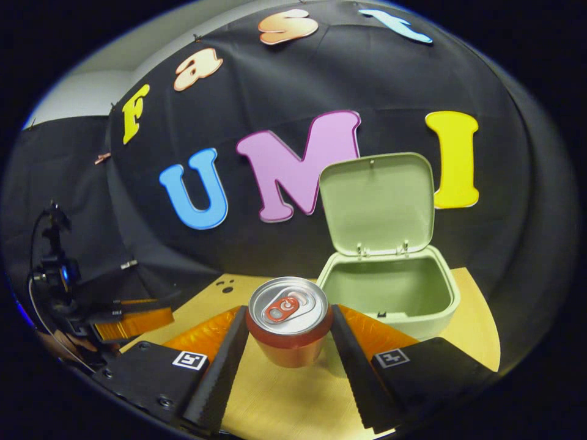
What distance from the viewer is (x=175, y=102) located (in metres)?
0.486

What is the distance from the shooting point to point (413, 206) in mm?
285

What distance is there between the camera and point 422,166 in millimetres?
248

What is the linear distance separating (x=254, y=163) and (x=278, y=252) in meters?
0.350

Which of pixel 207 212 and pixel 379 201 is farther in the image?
pixel 207 212

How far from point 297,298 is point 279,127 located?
47.9 centimetres

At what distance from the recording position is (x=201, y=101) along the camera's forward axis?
1.560 ft

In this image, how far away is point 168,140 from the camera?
55.8 cm

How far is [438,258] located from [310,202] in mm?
362

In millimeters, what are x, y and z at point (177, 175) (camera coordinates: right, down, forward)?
(-418, -187, 607)

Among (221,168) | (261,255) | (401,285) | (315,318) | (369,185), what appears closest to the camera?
(315,318)

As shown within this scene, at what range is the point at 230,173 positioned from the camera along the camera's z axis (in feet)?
1.854

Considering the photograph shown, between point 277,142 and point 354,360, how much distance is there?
516 millimetres

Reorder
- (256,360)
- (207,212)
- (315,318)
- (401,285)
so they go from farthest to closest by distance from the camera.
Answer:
(207,212) → (256,360) → (401,285) → (315,318)

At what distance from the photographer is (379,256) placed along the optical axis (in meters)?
0.343

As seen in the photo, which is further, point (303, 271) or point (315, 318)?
point (303, 271)

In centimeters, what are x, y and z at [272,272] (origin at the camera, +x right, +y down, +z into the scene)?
(-8.6, 24.5, 77.7)

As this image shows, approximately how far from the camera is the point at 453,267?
501 mm

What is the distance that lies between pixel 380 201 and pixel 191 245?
783 mm

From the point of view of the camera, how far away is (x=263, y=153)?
50.3 centimetres

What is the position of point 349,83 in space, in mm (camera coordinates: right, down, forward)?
(139, -381, 355)

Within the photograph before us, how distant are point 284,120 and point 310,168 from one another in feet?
0.538

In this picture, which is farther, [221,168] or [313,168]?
[221,168]
